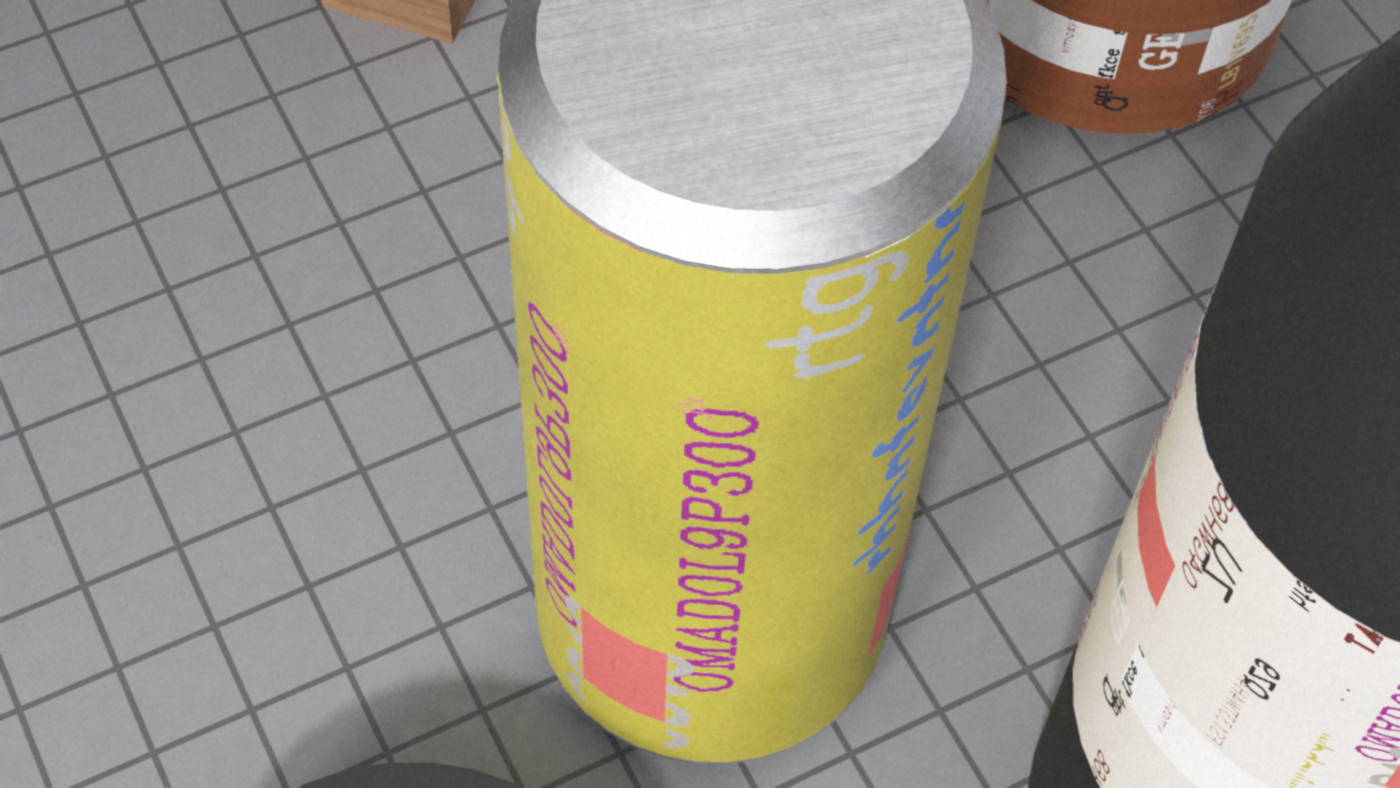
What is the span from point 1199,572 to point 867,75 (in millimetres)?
63

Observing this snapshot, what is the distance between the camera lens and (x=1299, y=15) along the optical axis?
0.42 metres

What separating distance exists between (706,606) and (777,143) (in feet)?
0.26

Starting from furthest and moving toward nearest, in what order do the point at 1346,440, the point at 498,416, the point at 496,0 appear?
the point at 496,0
the point at 498,416
the point at 1346,440

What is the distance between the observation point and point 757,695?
31.3cm

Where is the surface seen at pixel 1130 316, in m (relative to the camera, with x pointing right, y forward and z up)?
(0.071, 0.381, 0.013)

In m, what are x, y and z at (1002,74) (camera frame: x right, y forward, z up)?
(0.031, 0.239, 0.033)

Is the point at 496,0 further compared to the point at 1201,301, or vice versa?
the point at 496,0

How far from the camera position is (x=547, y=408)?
0.889ft

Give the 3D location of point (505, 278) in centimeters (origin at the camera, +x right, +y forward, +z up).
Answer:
(-3.2, 38.1, 1.9)

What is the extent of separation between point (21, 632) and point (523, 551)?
76 mm

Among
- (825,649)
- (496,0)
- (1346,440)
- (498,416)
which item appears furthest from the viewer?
(496,0)

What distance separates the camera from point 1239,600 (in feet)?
0.78

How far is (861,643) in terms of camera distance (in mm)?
319

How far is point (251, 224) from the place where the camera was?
38.6cm

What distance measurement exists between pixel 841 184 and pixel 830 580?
0.08 meters

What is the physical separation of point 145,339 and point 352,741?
0.262 feet

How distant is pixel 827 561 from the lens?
0.935 feet

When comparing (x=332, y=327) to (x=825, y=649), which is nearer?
(x=825, y=649)

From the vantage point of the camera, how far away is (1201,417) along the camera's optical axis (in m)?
0.23

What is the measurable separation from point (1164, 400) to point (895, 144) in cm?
15.6

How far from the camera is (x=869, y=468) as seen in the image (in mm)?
270
